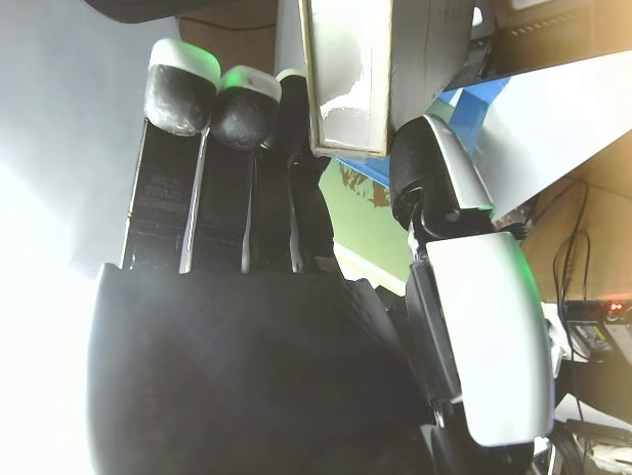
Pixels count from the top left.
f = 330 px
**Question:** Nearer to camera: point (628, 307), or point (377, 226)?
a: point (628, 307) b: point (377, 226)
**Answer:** b

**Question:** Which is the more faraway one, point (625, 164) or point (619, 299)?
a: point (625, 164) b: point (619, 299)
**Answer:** a

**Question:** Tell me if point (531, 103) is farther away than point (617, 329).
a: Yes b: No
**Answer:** b

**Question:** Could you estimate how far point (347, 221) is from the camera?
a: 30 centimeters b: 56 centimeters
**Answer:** a

